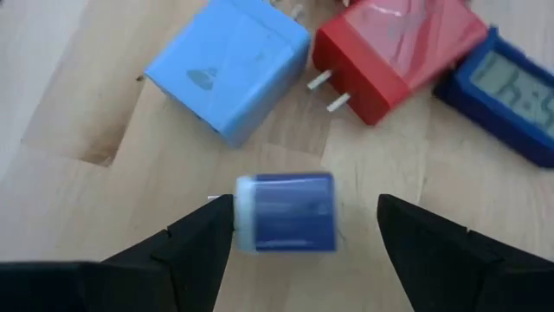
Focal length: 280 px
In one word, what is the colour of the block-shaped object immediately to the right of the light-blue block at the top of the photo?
Red
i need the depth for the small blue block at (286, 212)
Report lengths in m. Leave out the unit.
0.094
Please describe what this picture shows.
The picture shows a black gripper over a light wooden surface, with a small blue block between its jaws and a light-blue block, a red block with metal prongs and a dark-blue device with a grey display nearby.
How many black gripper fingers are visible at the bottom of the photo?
Two fingers
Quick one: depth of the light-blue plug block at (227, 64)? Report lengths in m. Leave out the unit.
0.106
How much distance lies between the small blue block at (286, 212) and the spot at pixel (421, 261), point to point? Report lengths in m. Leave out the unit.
0.042
